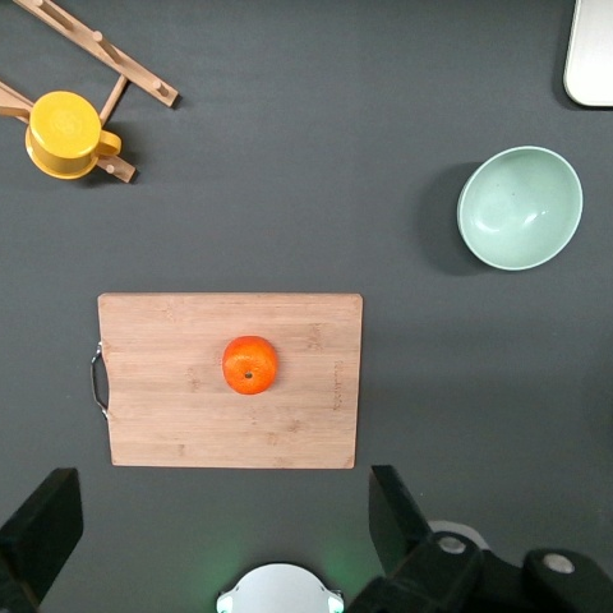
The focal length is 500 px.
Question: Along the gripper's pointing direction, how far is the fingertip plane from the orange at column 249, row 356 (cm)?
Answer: Roughly 40.9 centimeters.

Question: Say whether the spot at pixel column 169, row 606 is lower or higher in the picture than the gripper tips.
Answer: Lower.

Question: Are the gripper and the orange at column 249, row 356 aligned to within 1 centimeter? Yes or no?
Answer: No

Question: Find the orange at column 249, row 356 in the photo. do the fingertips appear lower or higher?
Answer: Lower.

